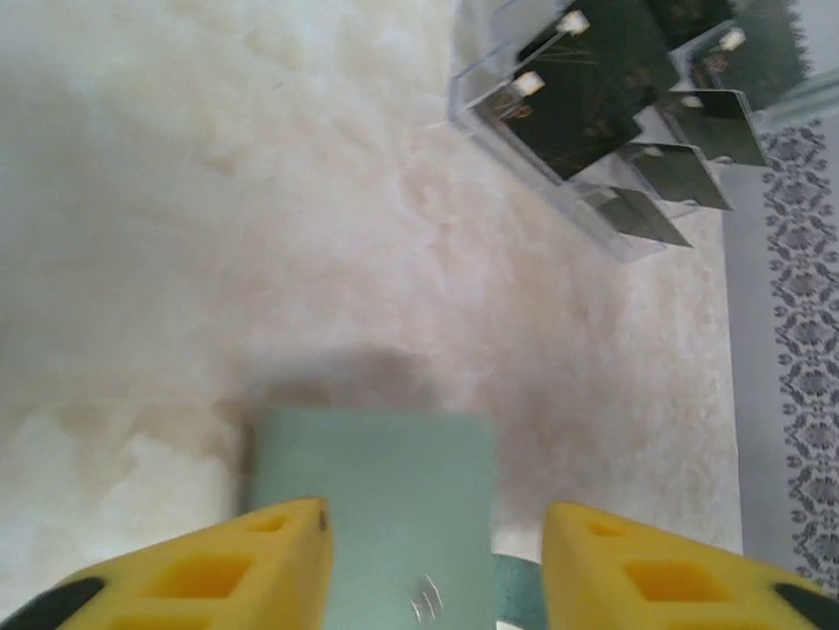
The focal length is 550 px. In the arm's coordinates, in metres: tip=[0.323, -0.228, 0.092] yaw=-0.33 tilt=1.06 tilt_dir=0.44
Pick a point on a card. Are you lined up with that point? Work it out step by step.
Card: at (707, 119)
Where the gripper would land, going straight down: (202, 494)
Error right in the image ≈ 0.234 m
Error up in the image ≈ 0.193 m
Image right, in the arm's axes = (cos(yaw), sin(yaw)) = (cos(-0.33), sin(-0.33)) = (0.946, -0.324)
Image up, in the arm's axes = (-sin(yaw), cos(yaw)) = (0.324, 0.946)
Move = error right · image right + error up · image up = 0.234 · (0.946, -0.324) + 0.193 · (0.324, 0.946) = (0.284, 0.107) m
Goal = tip + move = (0.323, -0.228) + (0.284, 0.107) = (0.607, -0.121) m
Distance to move = √(0.284² + 0.107²) = 0.303 m
Lined up (within 0.02 m)? 0.303 ≥ 0.02, so no
